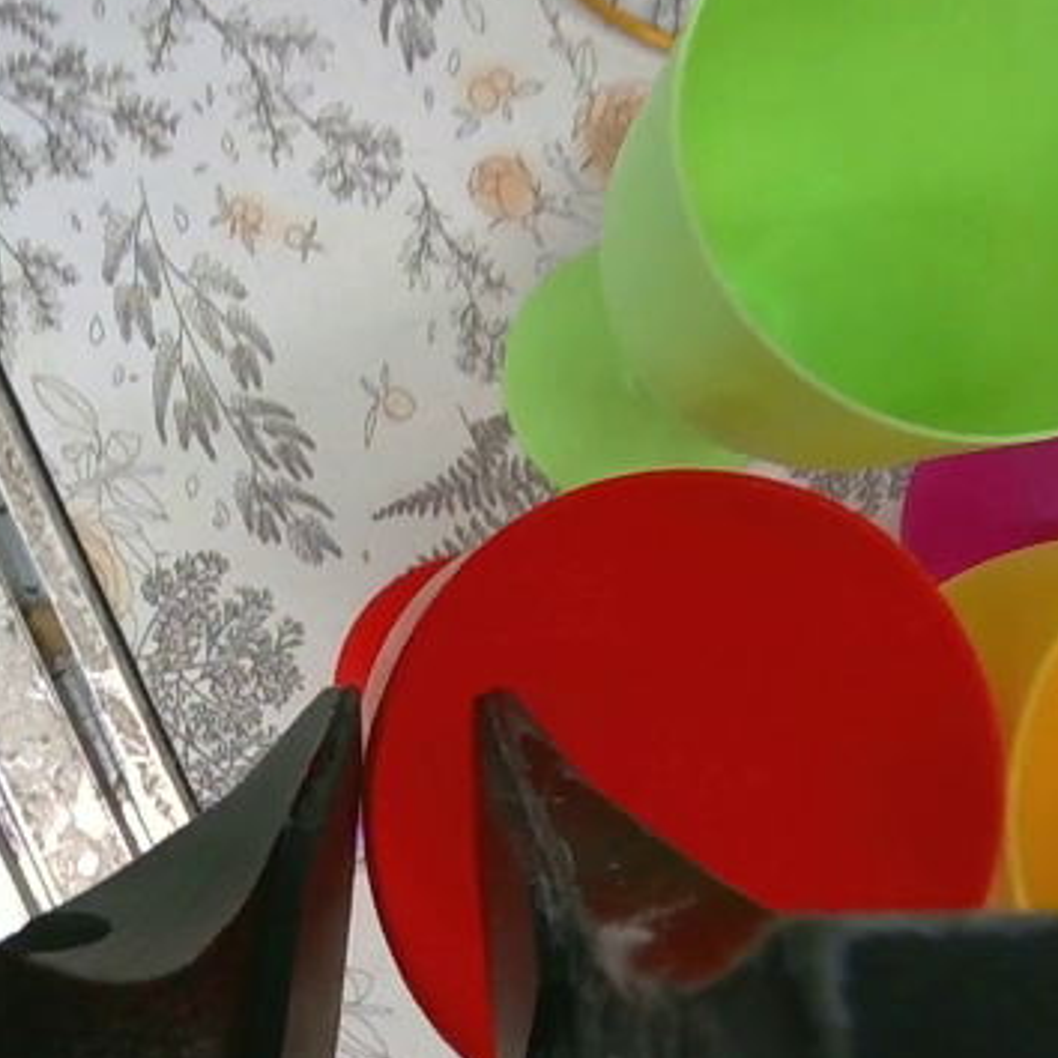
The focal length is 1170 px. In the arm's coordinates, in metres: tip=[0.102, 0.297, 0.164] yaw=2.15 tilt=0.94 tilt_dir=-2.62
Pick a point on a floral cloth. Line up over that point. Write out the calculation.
Floral cloth: pixel (255, 138)
Where the gripper would land: (417, 709)
Offset right in the picture ≈ -0.034 m
Offset up in the picture ≈ 0.142 m
Picture right, in the arm's axes = (cos(yaw), sin(yaw)) = (cos(2.15), sin(2.15)) = (-0.547, 0.837)
Picture up, in the arm's axes = (-sin(yaw), cos(yaw)) = (-0.837, -0.547)
Move = offset right · picture right + offset up · picture up = -0.034 · (-0.547, 0.837) + 0.142 · (-0.837, -0.547) = (-0.100, -0.106) m
Target = tip + move = (0.102, 0.297) + (-0.100, -0.106) = (0.002, 0.191) m
Distance to move = √((-0.100)² + (-0.106)²) = 0.146 m
Lined up to begin with (within 0.02 m)? 0.146 ≥ 0.02, so no
